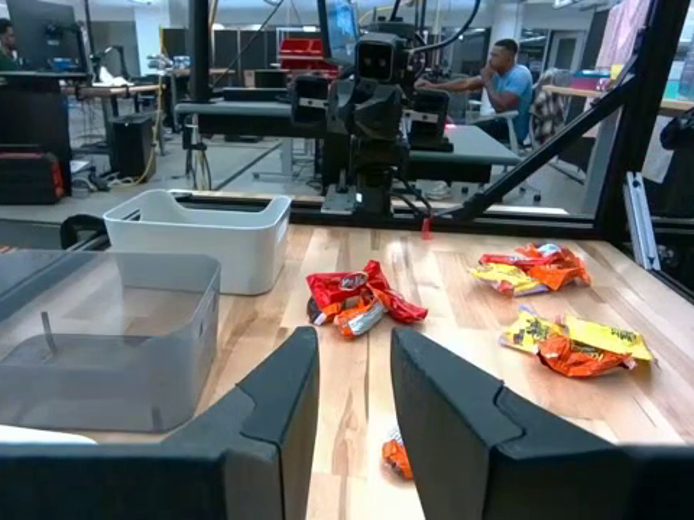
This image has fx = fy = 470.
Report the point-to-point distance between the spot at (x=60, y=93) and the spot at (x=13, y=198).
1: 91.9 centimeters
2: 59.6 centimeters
1
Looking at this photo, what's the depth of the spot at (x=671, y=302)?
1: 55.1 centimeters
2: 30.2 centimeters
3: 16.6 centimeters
1
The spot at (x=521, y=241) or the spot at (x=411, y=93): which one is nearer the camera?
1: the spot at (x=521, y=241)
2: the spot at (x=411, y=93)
2
